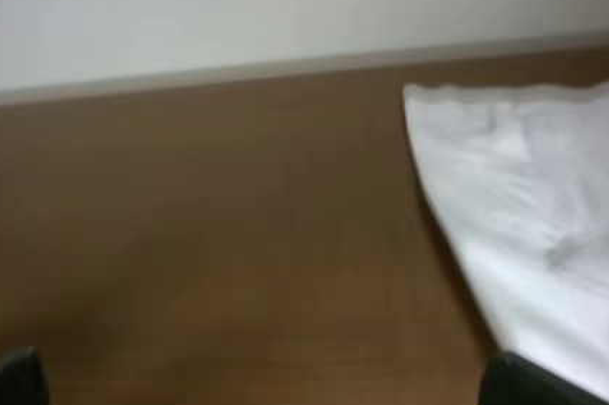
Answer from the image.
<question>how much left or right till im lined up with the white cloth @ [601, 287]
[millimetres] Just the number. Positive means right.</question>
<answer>+222</answer>
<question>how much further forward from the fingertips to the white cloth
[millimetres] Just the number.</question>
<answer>184</answer>
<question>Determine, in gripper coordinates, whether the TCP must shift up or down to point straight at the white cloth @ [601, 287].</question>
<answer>down</answer>
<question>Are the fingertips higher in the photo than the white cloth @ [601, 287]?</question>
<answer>no</answer>
